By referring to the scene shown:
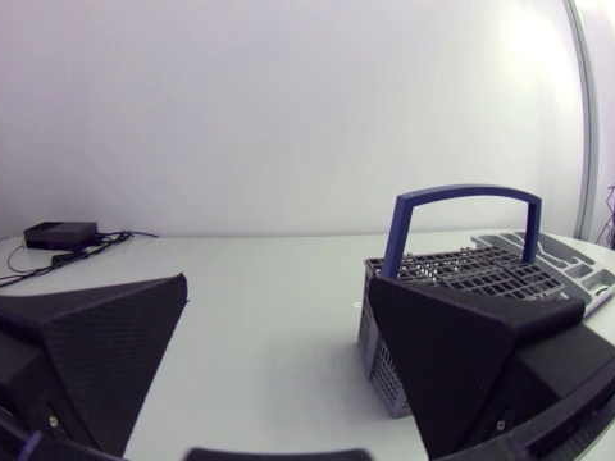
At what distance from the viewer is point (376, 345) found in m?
0.283

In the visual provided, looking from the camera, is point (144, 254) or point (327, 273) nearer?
point (327, 273)

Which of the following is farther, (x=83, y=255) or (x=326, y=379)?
(x=83, y=255)

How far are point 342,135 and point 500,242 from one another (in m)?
0.502

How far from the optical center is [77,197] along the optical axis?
69.5cm

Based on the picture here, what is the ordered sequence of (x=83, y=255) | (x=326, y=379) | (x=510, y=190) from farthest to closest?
1. (x=83, y=255)
2. (x=326, y=379)
3. (x=510, y=190)

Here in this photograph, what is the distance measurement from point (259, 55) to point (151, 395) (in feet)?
2.513

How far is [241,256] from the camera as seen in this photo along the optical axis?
653mm

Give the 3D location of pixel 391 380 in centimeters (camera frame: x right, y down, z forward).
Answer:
(8.3, 14.5, 24.5)

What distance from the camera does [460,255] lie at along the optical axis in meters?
0.337

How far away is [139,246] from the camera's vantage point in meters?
0.678

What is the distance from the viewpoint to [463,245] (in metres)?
0.734

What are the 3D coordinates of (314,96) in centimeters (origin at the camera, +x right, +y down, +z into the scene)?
(2.4, -35.3, 71.1)

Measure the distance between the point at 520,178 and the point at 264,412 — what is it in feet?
3.667

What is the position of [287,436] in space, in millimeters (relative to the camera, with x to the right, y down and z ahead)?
(-13, 192, 221)

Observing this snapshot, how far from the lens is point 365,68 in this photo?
70.3 cm

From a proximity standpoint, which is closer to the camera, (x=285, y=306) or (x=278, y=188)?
(x=285, y=306)

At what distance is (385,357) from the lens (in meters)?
0.261

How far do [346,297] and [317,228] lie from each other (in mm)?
357

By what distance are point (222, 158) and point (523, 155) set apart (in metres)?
1.059

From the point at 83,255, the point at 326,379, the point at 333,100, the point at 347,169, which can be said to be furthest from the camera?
the point at 347,169

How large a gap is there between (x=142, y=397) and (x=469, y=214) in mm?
1016

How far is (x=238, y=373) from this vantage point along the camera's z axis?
30.3 centimetres
